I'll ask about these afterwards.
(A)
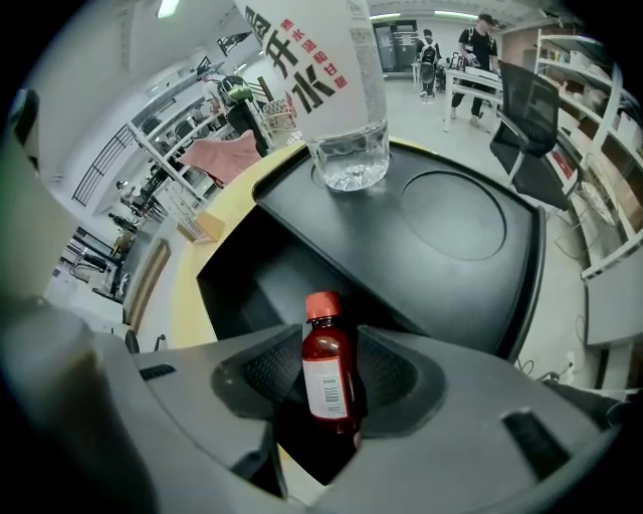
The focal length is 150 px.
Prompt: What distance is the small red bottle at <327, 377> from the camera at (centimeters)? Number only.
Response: 8.7

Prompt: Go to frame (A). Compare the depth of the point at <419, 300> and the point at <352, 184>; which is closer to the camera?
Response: point at <419, 300>

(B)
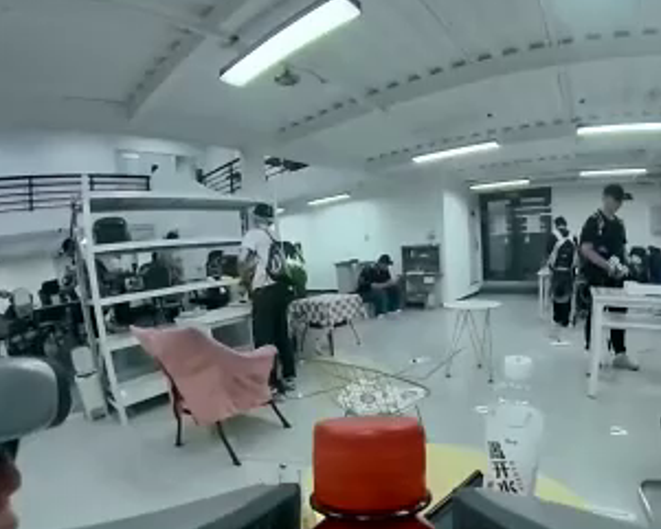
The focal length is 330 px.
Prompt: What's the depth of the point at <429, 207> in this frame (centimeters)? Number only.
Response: 524.8

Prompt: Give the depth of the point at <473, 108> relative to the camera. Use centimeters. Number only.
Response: 383.2

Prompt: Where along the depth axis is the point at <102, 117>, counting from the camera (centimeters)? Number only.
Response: 311.7

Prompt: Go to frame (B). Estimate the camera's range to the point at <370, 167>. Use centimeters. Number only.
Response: 550.3

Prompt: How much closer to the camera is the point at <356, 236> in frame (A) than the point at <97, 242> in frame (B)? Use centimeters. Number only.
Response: 255.9

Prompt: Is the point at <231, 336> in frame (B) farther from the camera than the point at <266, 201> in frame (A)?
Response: yes

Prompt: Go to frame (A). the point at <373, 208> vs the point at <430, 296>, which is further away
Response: point at <373, 208>

